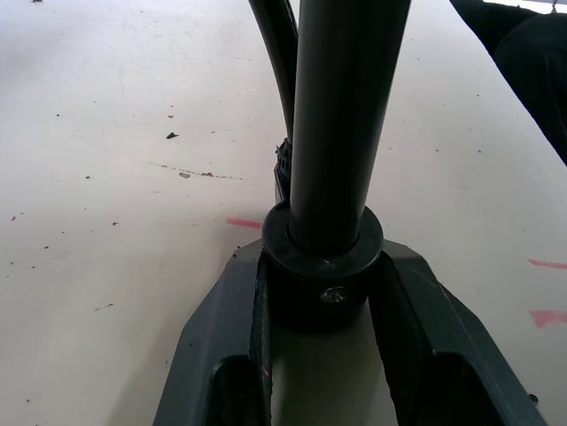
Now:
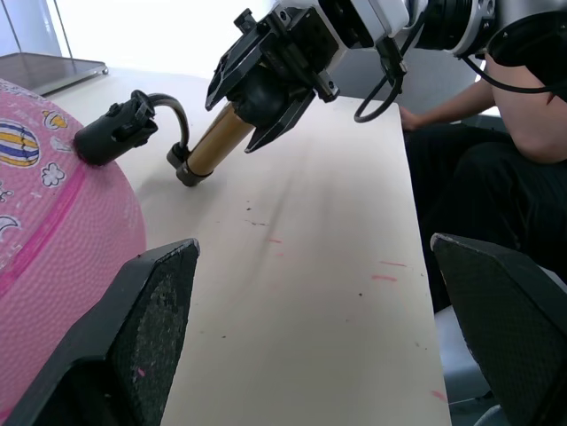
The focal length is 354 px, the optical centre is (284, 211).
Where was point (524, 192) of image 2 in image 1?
out of view
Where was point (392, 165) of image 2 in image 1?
[450, 19]
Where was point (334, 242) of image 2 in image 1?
[391, 180]
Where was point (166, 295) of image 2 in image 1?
on the gripper
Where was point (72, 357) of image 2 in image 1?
on the gripper
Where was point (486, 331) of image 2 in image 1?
on the gripper
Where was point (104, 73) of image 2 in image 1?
out of view
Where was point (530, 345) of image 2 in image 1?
on the gripper
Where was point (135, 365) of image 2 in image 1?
on the gripper
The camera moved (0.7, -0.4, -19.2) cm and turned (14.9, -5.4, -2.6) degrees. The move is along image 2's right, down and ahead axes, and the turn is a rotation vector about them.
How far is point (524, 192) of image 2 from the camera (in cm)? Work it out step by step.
In image 1: out of view, so can't triangulate
Estimated depth: about 66.4 cm
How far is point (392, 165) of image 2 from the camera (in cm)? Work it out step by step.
In image 1: (450, 19)
Lens distortion: small
Without the rotation = (450, 19) rotated by (-14.9, 5.4, 2.6) degrees = (480, 127)
Shift in x = 480 - 392 = 88 px
Pixels from centre = 480 - 284 = 196 px
Depth = (focal length * move right - pixels from centre * move ahead) / shift = (354 * 0.7 - 196 * (-19.2)) / 88 = (247.8 - (-3763.2)) / 88 = 4011 / 88 = 45.6 cm
